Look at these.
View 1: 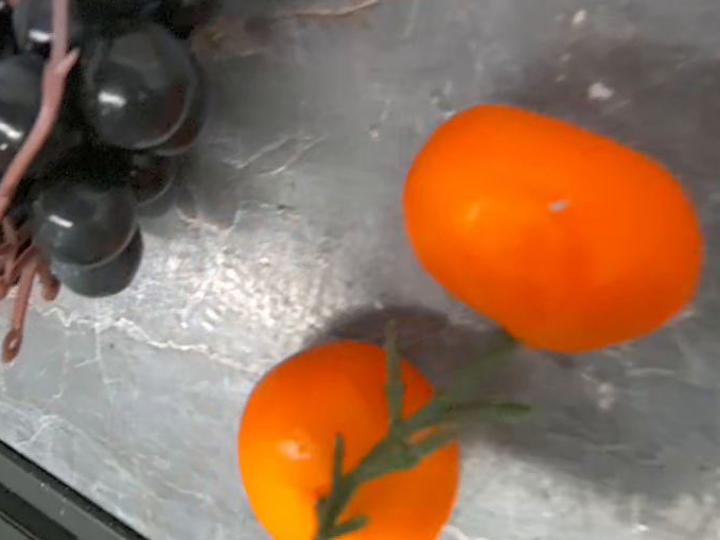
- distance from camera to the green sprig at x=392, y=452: 0.125 meters
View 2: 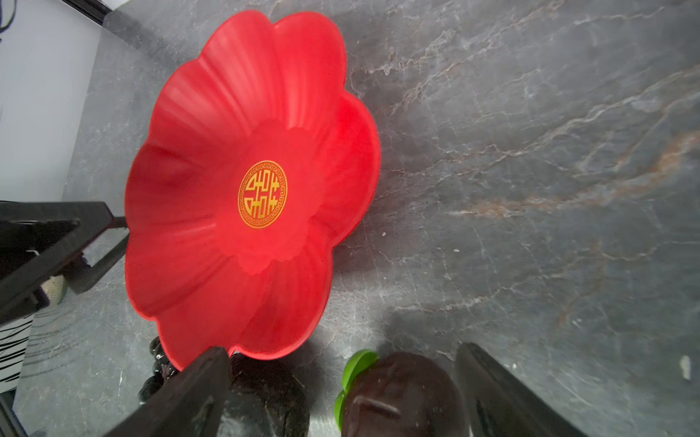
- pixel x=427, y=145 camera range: 0.167 meters
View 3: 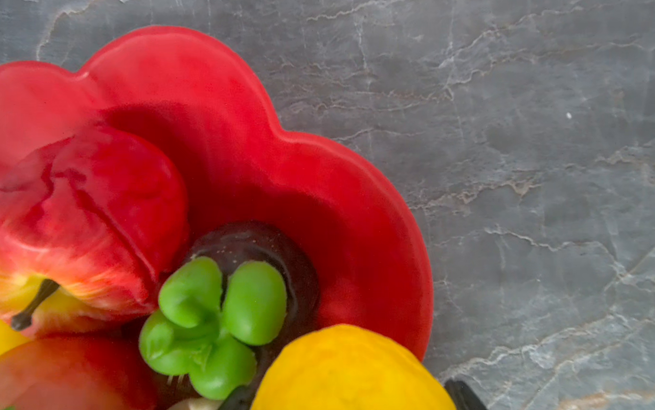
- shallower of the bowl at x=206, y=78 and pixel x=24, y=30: the bowl at x=206, y=78
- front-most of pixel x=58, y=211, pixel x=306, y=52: pixel x=58, y=211
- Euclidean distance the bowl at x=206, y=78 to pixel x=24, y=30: 0.162 meters
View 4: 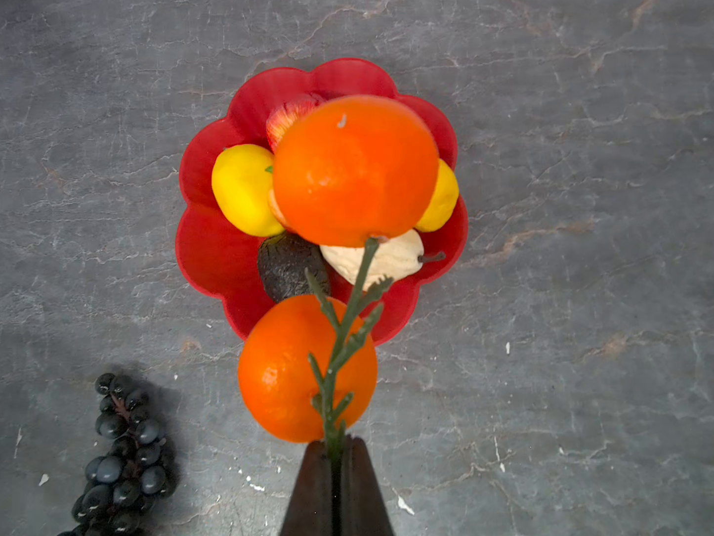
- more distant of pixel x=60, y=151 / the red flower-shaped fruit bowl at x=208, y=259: pixel x=60, y=151
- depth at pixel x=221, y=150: 0.308 meters
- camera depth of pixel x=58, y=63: 0.387 meters
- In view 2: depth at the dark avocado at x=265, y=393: 0.151 meters
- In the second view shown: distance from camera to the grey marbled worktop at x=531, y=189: 0.138 meters
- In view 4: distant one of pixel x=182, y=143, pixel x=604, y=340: pixel x=182, y=143
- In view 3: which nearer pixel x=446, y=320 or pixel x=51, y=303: pixel x=51, y=303
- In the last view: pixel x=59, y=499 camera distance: 0.285 meters
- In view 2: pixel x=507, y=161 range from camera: 0.144 meters
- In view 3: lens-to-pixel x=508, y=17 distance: 0.144 meters
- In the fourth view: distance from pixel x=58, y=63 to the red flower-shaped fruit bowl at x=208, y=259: 0.351 meters
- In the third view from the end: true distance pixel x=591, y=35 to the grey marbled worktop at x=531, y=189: 0.086 meters
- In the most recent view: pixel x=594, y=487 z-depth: 0.275 meters
